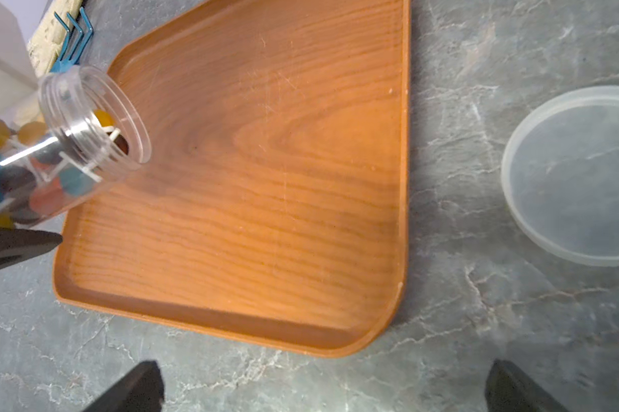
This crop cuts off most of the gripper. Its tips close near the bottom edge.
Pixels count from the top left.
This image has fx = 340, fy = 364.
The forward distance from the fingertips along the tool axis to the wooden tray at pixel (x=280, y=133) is 13.0 cm.
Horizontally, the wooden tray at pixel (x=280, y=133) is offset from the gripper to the left.
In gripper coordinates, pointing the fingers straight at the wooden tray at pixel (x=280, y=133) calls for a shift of 2.6 cm left and 2.7 cm up.
